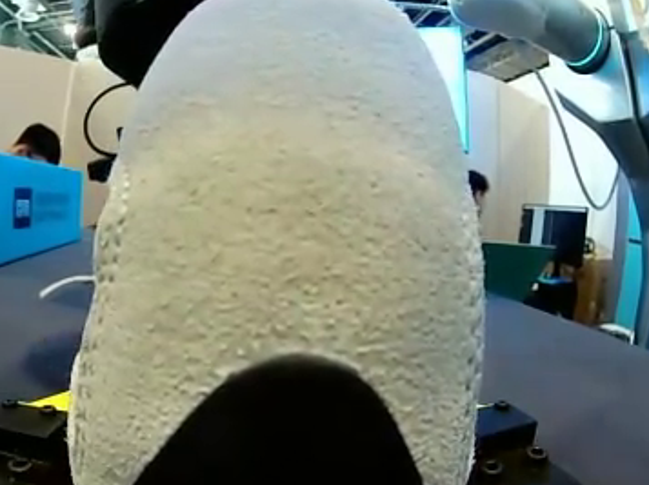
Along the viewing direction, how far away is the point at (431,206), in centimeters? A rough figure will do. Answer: Somewhere near 7 cm.
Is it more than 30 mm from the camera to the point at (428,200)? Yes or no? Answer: Yes
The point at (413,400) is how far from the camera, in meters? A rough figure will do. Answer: 0.06 m or so.
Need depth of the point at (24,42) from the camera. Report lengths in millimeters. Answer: About 3780 mm from the camera.
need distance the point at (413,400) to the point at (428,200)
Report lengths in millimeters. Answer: I get 36 mm.
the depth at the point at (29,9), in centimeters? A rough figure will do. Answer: Roughly 348 cm.
